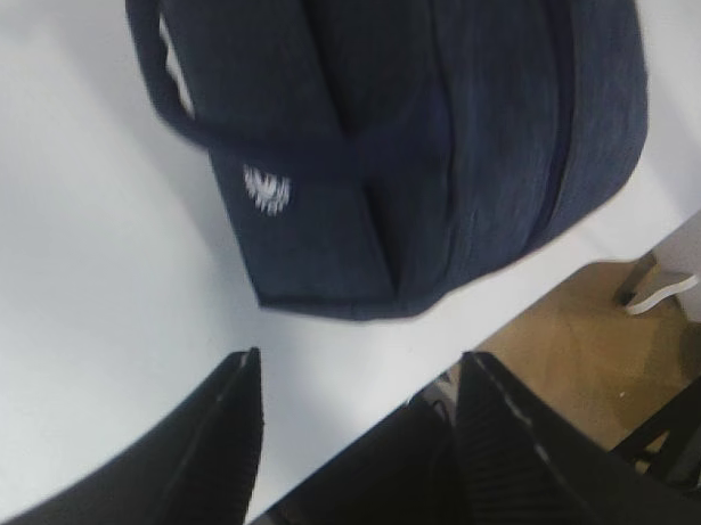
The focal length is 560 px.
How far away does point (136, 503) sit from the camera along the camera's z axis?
6.7 centimetres

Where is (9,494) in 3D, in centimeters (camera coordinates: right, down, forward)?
(-18.5, 12.6, 31.1)

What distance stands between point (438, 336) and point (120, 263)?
21.7cm

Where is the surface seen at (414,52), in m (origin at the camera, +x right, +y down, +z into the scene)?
(0.019, -0.063, 0.166)

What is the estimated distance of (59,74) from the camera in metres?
0.308

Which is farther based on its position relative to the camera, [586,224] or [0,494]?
[586,224]

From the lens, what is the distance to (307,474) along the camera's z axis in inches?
14.65

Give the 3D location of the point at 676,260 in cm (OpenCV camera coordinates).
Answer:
(79.3, -0.6, 137.6)

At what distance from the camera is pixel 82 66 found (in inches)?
12.28

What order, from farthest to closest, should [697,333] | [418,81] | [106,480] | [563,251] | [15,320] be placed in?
1. [697,333]
2. [563,251]
3. [15,320]
4. [418,81]
5. [106,480]

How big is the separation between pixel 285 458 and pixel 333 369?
6.3cm

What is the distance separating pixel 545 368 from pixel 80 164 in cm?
130.5

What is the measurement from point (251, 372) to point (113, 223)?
250 mm

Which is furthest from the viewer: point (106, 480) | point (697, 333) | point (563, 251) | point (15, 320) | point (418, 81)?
point (697, 333)

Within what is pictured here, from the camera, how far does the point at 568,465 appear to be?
7.7 centimetres

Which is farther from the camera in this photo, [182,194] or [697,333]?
[697,333]

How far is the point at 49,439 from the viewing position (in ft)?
1.039

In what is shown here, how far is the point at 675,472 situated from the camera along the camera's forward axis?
0.519 meters

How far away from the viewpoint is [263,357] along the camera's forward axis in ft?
1.174

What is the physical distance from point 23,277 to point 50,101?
0.318ft

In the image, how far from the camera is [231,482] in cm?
9.7

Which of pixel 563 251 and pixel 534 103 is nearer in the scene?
pixel 534 103

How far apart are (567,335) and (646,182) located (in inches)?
40.91
